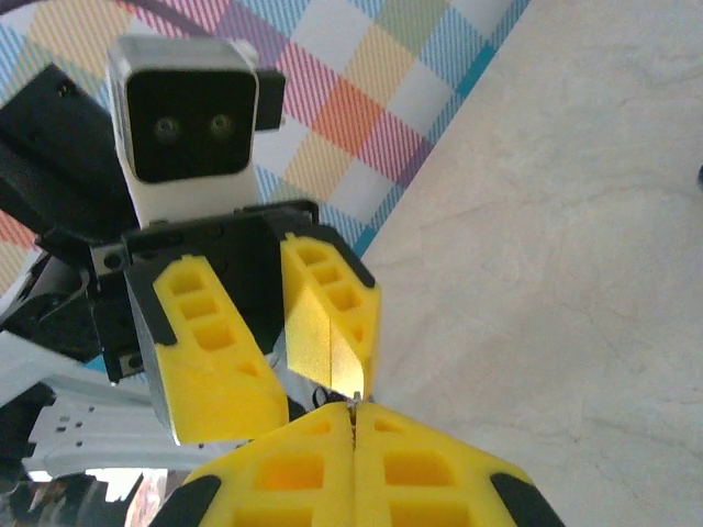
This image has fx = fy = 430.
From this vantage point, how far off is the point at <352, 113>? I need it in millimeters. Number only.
661
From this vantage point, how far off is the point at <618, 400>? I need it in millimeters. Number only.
316
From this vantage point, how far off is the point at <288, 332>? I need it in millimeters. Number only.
177
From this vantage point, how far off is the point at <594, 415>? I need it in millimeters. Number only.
325
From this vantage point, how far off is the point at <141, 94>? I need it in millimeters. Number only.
132
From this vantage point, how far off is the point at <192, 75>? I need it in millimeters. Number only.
136
